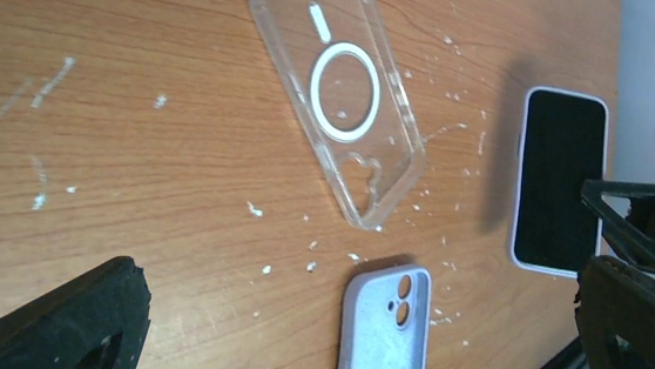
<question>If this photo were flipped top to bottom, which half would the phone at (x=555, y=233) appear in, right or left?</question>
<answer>right</answer>
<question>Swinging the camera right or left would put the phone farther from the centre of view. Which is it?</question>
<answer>left</answer>
